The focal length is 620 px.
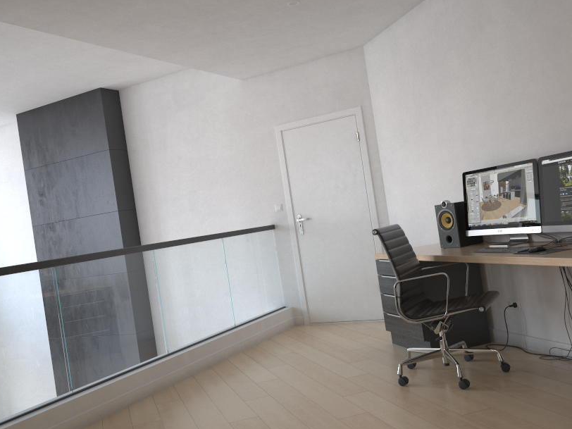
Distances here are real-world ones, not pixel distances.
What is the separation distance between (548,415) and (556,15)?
89.3 inches

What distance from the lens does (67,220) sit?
7.69m

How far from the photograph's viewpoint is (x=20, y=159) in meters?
8.48

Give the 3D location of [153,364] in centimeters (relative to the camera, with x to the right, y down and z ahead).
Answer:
(-100, 113, 466)

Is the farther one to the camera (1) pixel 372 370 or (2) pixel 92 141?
(2) pixel 92 141

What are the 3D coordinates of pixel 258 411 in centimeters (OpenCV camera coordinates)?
(-17, 120, 380)

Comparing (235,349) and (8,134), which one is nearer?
(235,349)

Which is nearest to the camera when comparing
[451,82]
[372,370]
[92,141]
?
[372,370]

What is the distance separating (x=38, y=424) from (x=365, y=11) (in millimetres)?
3850

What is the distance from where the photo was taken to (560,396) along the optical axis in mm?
3340

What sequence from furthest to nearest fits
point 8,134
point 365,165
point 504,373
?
point 8,134 → point 365,165 → point 504,373

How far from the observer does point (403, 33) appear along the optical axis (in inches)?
213

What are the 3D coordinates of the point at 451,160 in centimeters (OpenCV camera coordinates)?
(130, -43, 497)

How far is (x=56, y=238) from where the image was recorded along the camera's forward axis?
25.6 ft

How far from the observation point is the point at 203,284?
18.0ft

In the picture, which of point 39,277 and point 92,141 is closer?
point 39,277

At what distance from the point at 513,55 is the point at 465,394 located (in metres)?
2.18

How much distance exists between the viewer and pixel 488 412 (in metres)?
3.25

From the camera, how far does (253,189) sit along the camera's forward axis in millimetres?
6806

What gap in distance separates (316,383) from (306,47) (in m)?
3.16

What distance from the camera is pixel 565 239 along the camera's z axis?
392 centimetres

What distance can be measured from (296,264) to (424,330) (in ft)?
7.40

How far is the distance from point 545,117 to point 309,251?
3.10m
